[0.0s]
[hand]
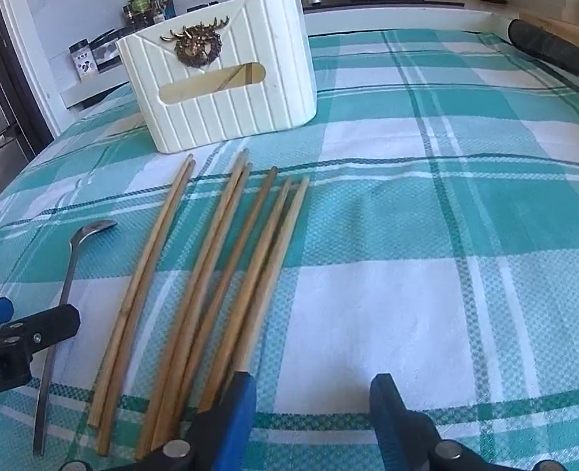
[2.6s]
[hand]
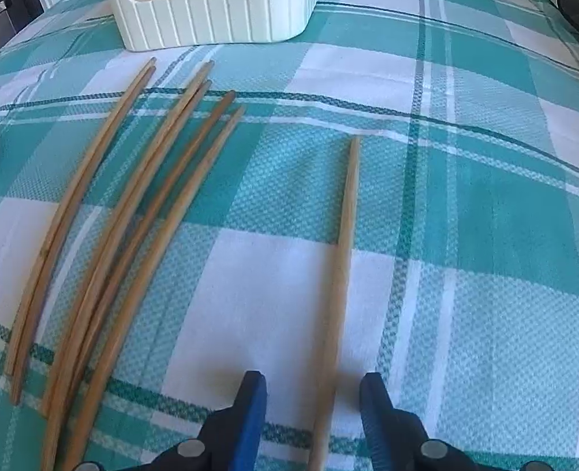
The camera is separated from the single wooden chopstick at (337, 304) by 13.4 centimeters.
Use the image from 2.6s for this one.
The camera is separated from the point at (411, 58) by 22.6 centimeters.
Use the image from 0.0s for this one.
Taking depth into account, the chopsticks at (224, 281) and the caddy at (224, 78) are 18.3 centimeters apart.
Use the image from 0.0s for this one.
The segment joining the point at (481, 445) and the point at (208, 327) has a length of 12.3 centimeters.
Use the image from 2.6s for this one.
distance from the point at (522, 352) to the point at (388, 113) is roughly 14.4 centimeters
